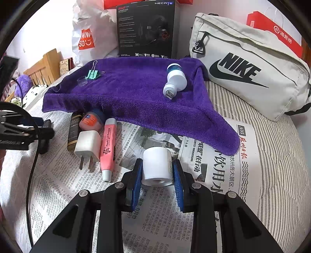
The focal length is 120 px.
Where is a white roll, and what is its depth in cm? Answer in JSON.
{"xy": [157, 165], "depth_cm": 9.9}
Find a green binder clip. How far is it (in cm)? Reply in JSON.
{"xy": [92, 74], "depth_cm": 26.0}
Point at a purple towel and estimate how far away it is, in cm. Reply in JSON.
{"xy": [136, 93], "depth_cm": 20.9}
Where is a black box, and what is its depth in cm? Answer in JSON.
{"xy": [145, 29], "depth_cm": 28.6}
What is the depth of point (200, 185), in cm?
7.5
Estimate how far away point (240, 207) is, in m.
0.049
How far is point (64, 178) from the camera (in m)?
0.105
